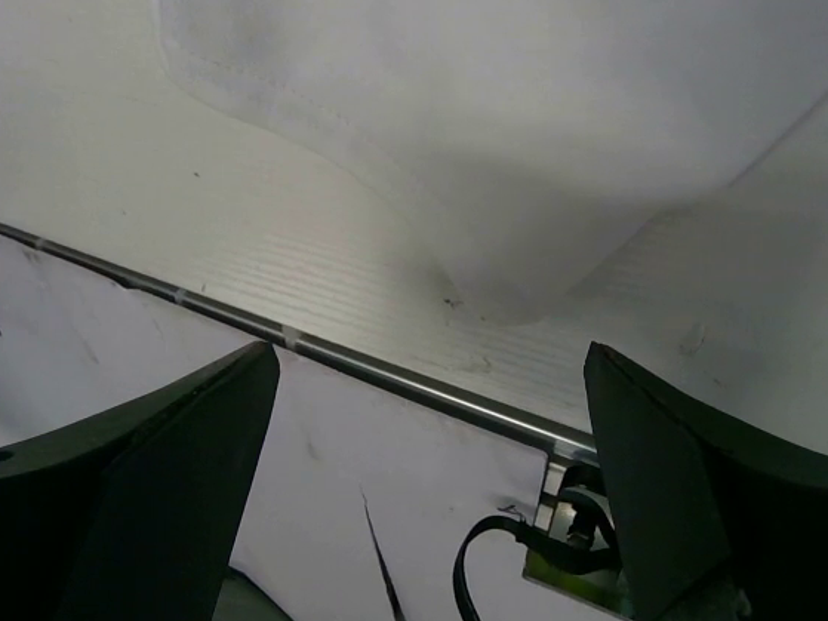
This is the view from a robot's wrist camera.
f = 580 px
[request] Check whether the white cloth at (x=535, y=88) sits less than 40 mm away from the jaw tips.
[reply] No.
